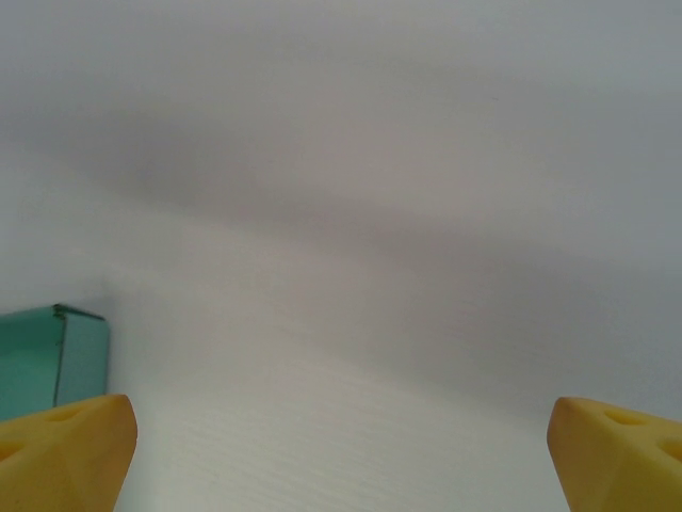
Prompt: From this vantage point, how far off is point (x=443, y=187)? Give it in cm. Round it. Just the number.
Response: 26

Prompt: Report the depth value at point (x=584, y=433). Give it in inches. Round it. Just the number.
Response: 3

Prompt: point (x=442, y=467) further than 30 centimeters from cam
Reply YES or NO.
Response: NO

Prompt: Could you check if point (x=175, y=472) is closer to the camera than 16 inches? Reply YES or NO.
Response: YES

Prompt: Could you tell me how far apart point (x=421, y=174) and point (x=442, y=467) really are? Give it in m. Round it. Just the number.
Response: 0.17

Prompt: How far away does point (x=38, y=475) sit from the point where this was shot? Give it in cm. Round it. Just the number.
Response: 6

